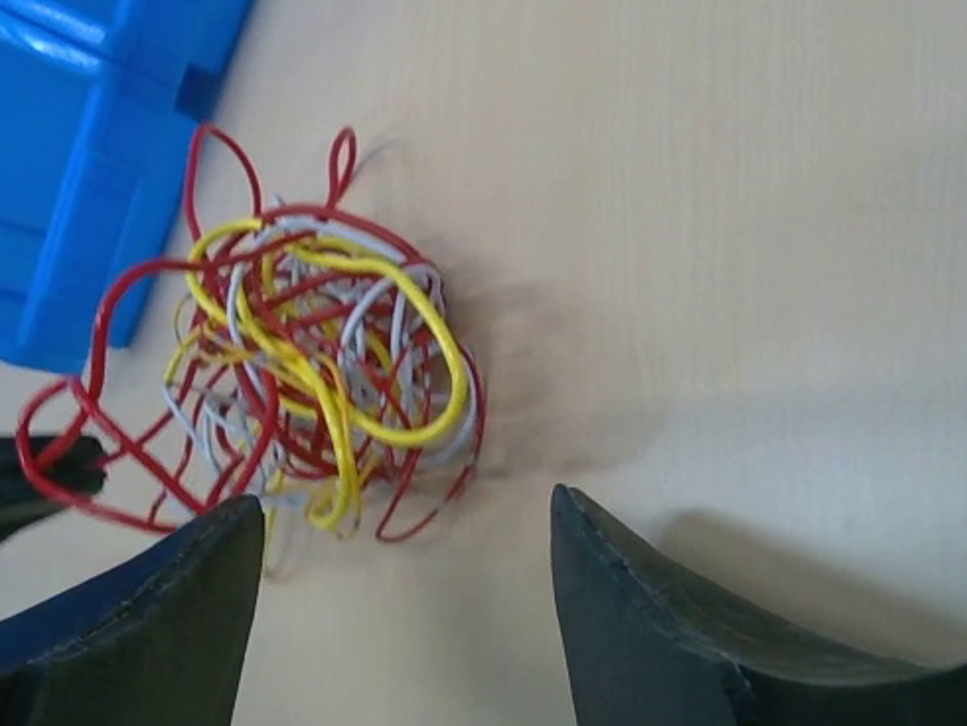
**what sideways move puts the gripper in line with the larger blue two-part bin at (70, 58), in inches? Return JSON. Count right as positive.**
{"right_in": -6}

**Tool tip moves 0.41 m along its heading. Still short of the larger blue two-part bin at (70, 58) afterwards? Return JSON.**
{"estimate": false}

